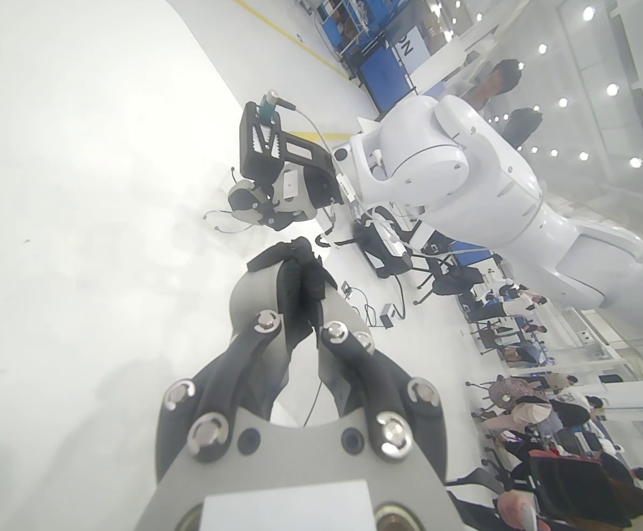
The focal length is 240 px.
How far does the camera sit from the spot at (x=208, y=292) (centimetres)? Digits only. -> 29.4
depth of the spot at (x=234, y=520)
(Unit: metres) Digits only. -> 0.045
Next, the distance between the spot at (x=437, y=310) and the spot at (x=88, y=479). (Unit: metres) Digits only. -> 4.018
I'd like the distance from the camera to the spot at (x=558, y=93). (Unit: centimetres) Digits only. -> 500.5
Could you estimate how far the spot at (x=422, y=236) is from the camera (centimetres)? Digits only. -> 226.0
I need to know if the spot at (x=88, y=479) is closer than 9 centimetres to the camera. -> no
